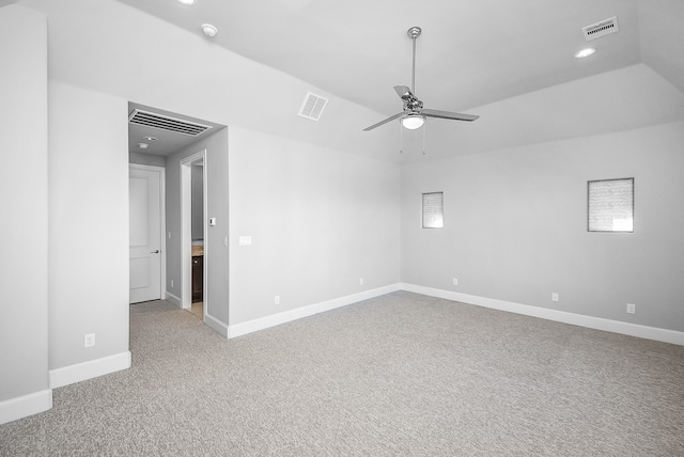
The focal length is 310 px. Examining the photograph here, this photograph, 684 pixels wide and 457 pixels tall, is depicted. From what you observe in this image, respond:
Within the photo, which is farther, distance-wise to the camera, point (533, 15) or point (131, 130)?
point (131, 130)

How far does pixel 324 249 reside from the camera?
5.04 metres

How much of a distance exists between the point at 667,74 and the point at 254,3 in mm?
4042

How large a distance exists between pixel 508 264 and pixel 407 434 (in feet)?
12.4

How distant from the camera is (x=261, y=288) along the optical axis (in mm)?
4172

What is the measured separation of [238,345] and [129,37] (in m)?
3.18

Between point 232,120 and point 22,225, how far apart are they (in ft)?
7.31

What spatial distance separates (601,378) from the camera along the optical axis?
111 inches

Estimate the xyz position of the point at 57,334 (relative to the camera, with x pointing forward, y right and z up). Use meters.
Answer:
(2.68, -2.47, -0.92)

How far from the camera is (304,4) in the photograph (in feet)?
7.85

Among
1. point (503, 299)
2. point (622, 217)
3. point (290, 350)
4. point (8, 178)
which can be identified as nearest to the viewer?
point (8, 178)

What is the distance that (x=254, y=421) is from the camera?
2.21 meters

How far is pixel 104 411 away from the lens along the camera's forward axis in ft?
7.62

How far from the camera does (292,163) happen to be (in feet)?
14.9

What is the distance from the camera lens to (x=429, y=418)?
225 cm

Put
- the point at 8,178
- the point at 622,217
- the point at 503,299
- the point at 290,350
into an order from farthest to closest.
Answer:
the point at 503,299, the point at 622,217, the point at 290,350, the point at 8,178

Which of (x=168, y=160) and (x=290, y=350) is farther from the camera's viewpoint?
(x=168, y=160)

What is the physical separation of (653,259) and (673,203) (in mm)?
710

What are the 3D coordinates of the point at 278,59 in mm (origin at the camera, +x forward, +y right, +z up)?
(3166, -652, 1738)

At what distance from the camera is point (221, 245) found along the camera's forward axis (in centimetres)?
403

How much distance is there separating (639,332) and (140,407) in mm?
5504

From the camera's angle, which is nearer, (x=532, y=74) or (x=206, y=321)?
(x=532, y=74)

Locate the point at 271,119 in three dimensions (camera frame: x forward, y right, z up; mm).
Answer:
(3971, -901, 1410)
